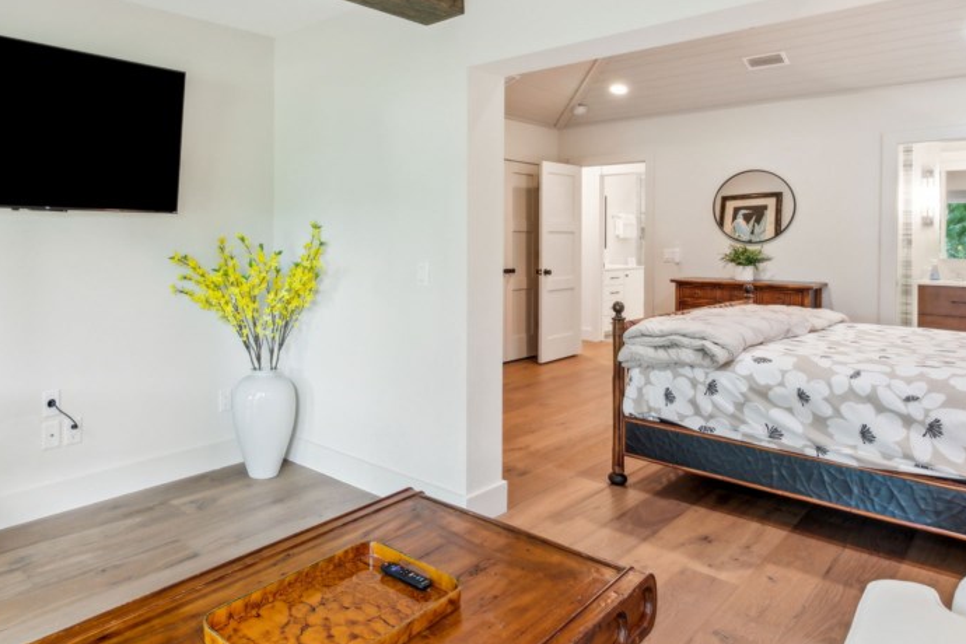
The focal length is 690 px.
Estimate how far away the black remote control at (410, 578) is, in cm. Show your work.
Opposite edges: (382, 564), (431, 588)
True span across the line of sight ≈ 12.3 cm
Span in the image = √((431 − 382)² + (588 − 564)²) = 55 px
Distance = focal length × true span ÷ span in the image = 690 × 12.3 ÷ 55 = 154.3 cm
